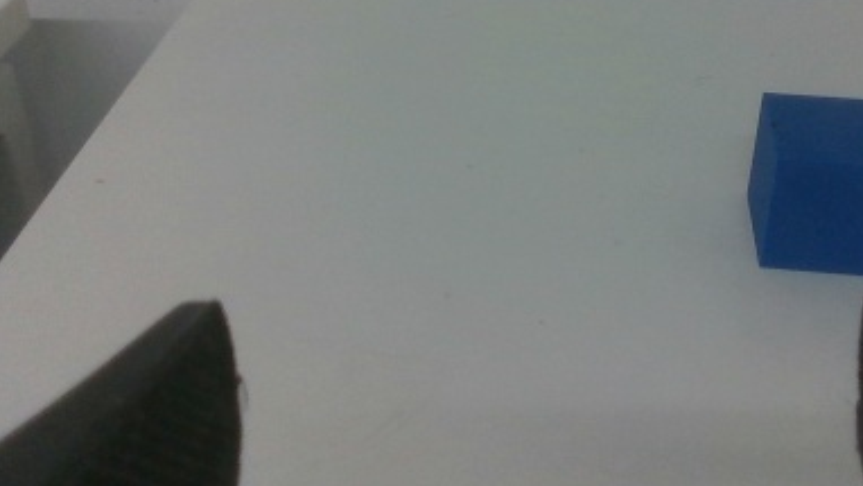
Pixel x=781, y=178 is 1.8 in above the tabletop.
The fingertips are 6.5 in off the tabletop.
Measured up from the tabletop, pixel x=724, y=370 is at 0.0 in.
